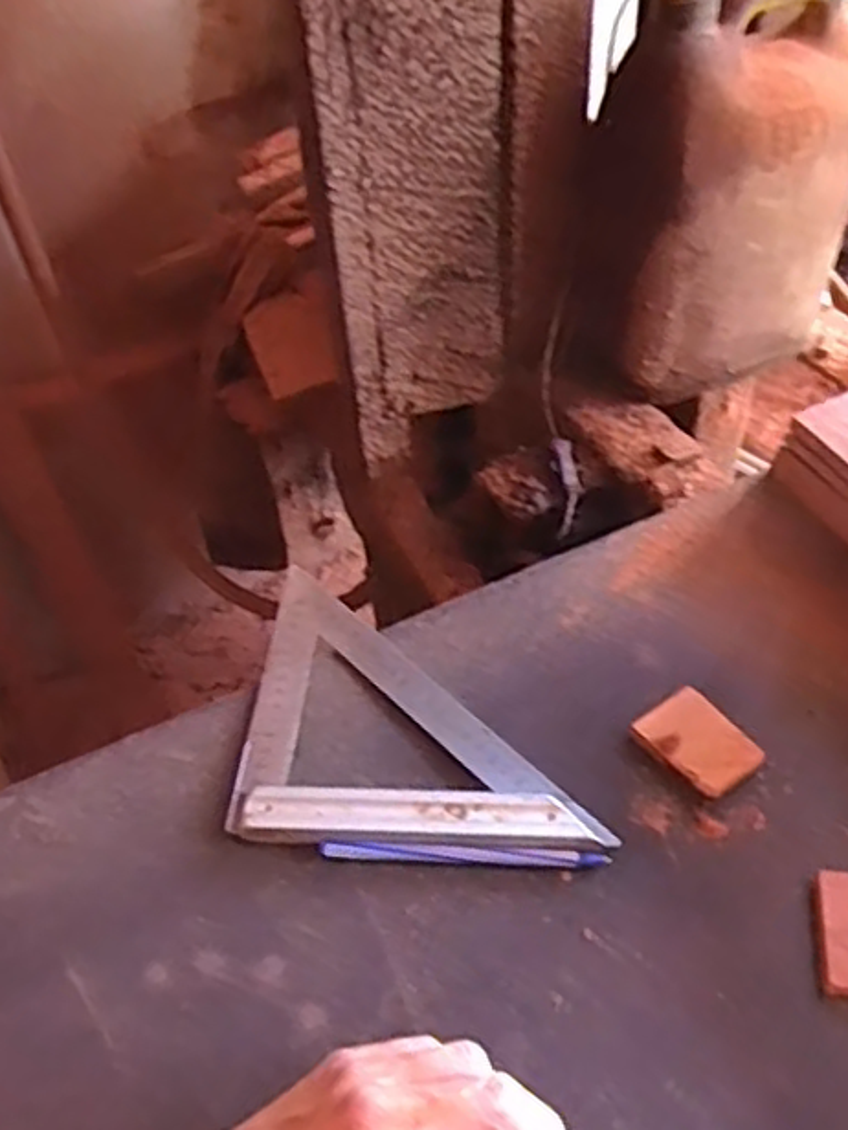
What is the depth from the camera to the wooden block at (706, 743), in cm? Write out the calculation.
Edges: (656, 704), (742, 783)
Real size across the view: about 6.1 cm
Size in pixels = sqrt((742 - 656)^2 + (783 - 704)^2) = 117 px
Focal length: about 1050 px
Distance = focal length * real size / size in pixels = 1050 * 6.1 / 117 = 54.7 cm
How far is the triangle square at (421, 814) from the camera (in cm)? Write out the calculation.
Edges: (226, 829), (610, 831)
Real size across the view: about 21.1 cm
Size in pixels = sqrt((610 - 226)^2 + (831 - 829)^2) = 384 px
Distance = focal length * real size / size in pixels = 1050 * 21.1 / 384 = 57.7 cm
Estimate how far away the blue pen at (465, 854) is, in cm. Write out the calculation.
Edges: (320, 853), (610, 860)
Real size across the view: about 14.2 cm
Size in pixels = sqrt((610 - 320)^2 + (860 - 853)^2) = 290 px
Distance = focal length * real size / size in pixels = 1050 * 14.2 / 290 = 51.4 cm
